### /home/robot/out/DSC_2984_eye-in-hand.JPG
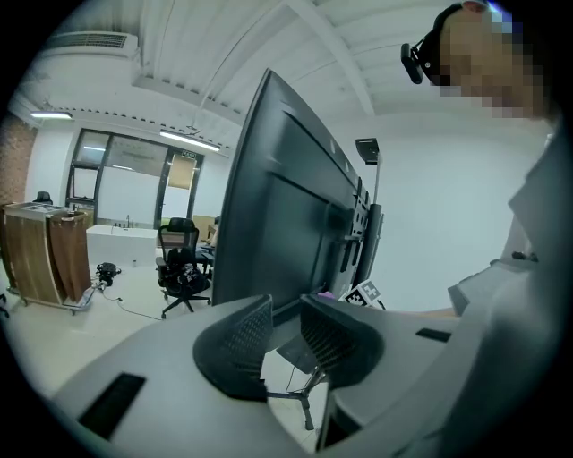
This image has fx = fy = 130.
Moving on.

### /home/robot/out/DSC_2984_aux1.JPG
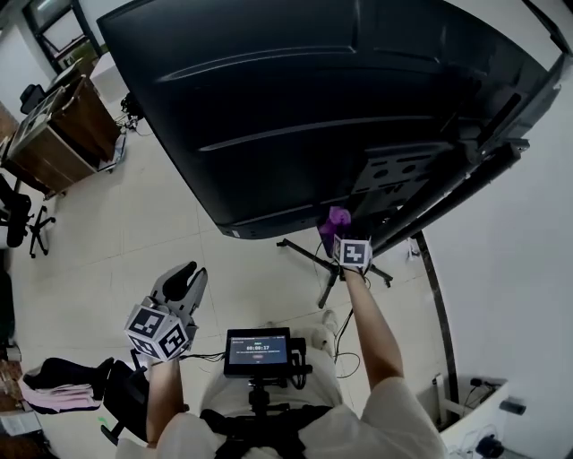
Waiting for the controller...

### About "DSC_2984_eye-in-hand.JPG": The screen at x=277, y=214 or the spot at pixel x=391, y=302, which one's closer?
The screen at x=277, y=214.

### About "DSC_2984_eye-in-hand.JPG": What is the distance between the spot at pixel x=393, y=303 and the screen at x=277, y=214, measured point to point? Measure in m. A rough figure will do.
1.7 m.

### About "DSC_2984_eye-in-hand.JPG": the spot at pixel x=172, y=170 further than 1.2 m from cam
Yep.

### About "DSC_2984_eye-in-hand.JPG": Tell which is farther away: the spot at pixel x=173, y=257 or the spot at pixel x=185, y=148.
The spot at pixel x=185, y=148.

